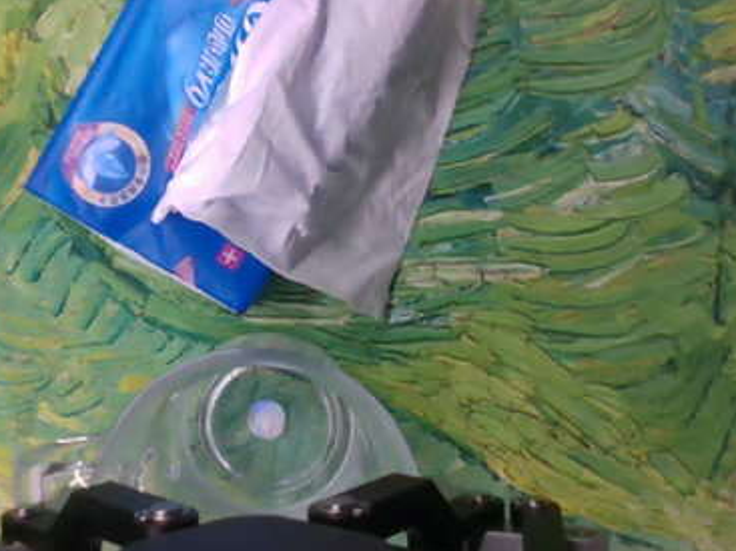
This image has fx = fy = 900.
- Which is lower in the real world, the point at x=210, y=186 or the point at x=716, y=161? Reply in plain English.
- The point at x=716, y=161 is lower.
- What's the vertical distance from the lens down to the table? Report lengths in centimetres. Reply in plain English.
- It's 37.2 cm up.
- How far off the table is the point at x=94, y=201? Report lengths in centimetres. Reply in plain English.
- It's 4.3 cm up.
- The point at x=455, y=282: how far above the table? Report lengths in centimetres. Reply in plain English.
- Its height is 0.0 cm.
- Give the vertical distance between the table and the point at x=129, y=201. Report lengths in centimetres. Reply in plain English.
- It's 4.4 cm up.
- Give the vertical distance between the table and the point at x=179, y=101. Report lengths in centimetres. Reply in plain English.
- It's 4.6 cm up.
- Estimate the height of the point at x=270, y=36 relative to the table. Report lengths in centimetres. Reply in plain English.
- It's 5.3 cm up.
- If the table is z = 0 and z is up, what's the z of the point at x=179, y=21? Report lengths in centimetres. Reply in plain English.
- It's 4.4 cm up.
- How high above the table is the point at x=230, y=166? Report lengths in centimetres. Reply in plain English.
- It's 6.2 cm up.
